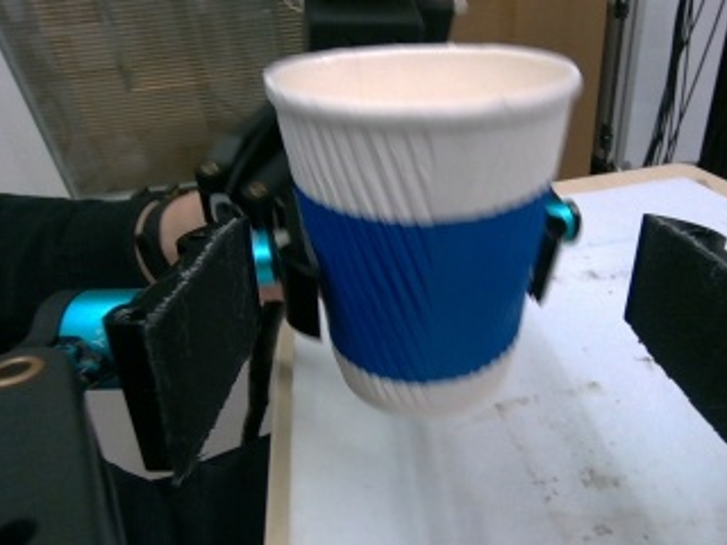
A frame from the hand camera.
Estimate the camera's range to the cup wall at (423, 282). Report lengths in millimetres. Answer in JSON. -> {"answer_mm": 117}
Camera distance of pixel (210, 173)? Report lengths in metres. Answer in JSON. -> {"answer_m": 0.160}
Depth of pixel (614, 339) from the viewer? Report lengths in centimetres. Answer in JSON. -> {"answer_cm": 36.6}
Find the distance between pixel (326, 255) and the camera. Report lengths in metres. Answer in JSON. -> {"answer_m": 0.126}
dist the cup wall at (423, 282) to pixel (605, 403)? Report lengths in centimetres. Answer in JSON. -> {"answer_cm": 26.1}
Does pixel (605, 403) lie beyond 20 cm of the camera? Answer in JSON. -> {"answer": true}
